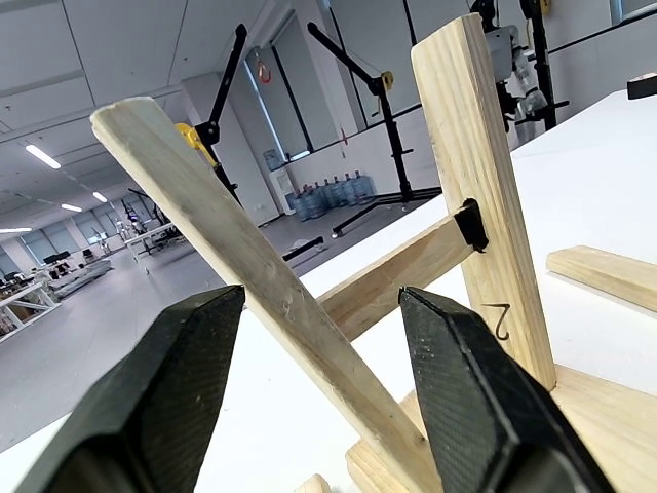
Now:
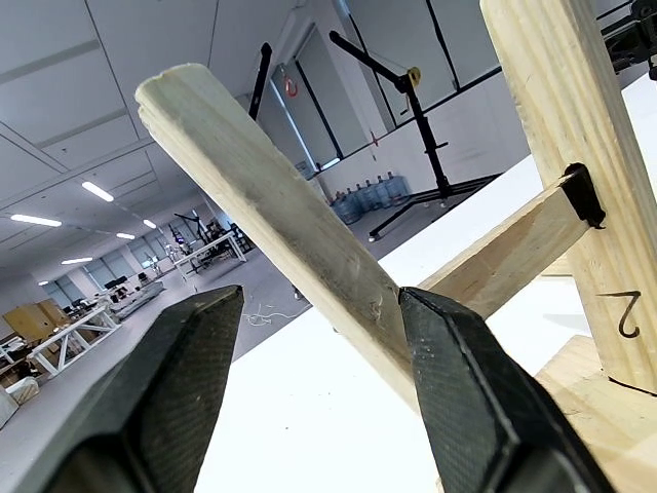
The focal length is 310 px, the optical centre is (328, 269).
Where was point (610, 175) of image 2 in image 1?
[493, 210]
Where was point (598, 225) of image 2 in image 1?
[481, 250]
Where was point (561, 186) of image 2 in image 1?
[454, 216]
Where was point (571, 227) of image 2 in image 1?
[458, 250]
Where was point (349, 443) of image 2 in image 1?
[280, 424]
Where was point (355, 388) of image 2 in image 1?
[293, 376]
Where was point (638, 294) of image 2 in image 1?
[508, 306]
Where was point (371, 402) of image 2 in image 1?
[305, 388]
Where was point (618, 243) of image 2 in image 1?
[496, 265]
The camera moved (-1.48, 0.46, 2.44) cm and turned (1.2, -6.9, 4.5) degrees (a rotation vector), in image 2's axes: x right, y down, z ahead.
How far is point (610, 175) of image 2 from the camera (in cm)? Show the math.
In image 1: (493, 210)
Lens distortion: small
Without the rotation = (493, 210) rotated by (-1.2, 6.9, -4.5) degrees = (538, 197)
Parallax in x = 538 - 610 = -72 px
Pixels from centre = 538 - 328 = 210 px
Depth = (focal length · move right - pixels from centre · move ahead) / parallax = (310 · (-1.48) - 210 · 2.44) / (-72) = (-458.8 - 512.4) / (-72) = -971.2 / (-72) = 13.5 cm
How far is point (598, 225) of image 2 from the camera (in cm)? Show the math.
In image 1: (481, 250)
Lens distortion: small
Without the rotation = (481, 250) rotated by (-1.2, 6.9, -4.5) degrees = (528, 241)
Parallax in x = 528 - 598 = -70 px
Pixels from centre = 528 - 328 = 200 px
Depth = (focal length · move right - pixels from centre · move ahead) / parallax = (310 · (-1.48) - 200 · 2.44) / (-70) = (-458.8 - 488) / (-70) = -946.8 / (-70) = 13.5 cm
